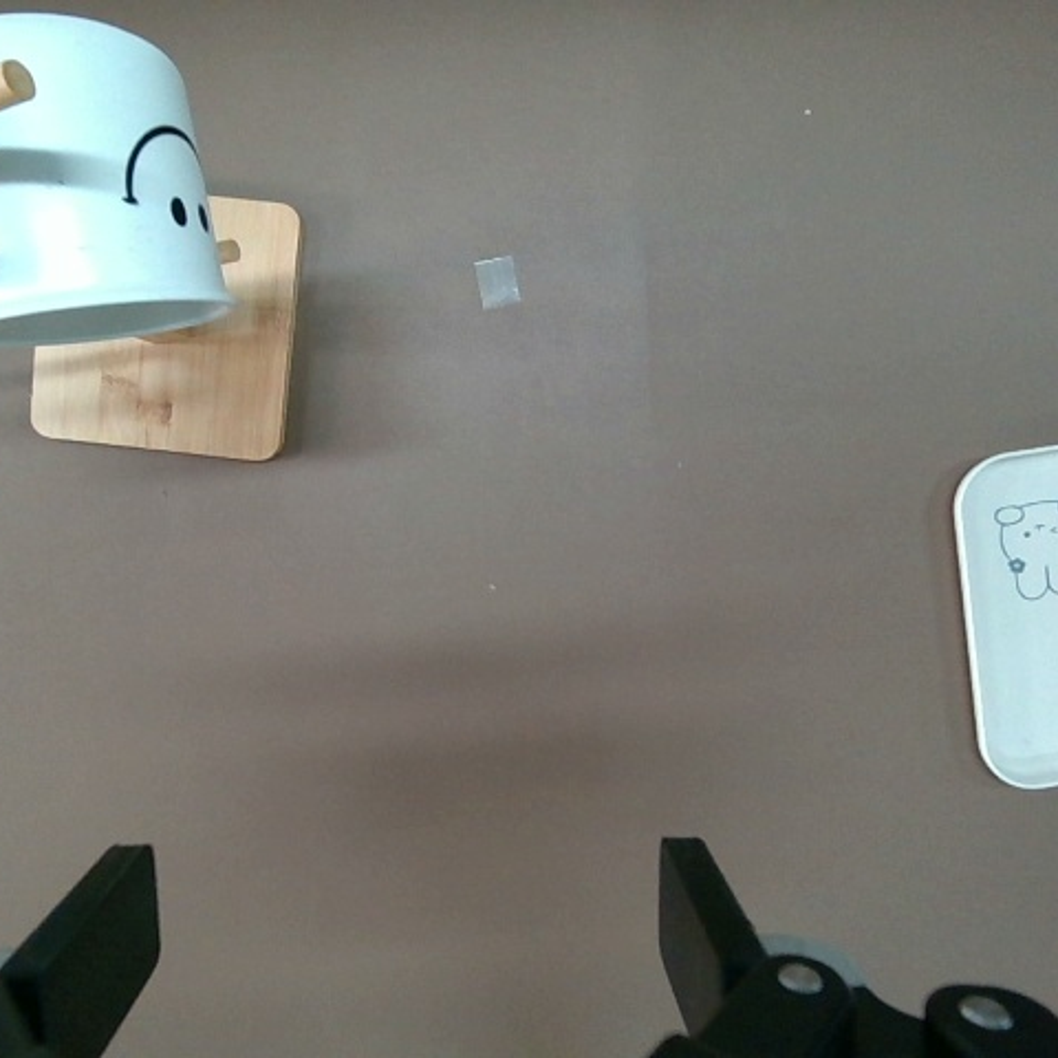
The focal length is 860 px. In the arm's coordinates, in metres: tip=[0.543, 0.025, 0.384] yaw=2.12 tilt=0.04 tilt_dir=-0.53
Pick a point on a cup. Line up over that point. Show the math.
Cup: at (67, 199)
Going straight down, the gripper lands at: (474, 570)
Offset right in the image: about -0.113 m
Offset up in the image: about 0.156 m
Image right, in the arm's axes = (cos(yaw), sin(yaw)) = (cos(2.12), sin(2.12)) = (-0.522, 0.853)
Image up, in the arm's axes = (-sin(yaw), cos(yaw)) = (-0.853, -0.522)
Move = offset right * image right + offset up * image up = -0.113 * (-0.522, 0.853) + 0.156 * (-0.853, -0.522) = (-0.074, -0.178) m
Goal = tip + move = (0.543, 0.025) + (-0.074, -0.178) = (0.469, -0.153) m
Length of the move = sqrt((-0.074)^2 + (-0.178)^2) = 0.193 m
Lined up to begin with (within 0.02 m)? 0.193 >= 0.02, so no
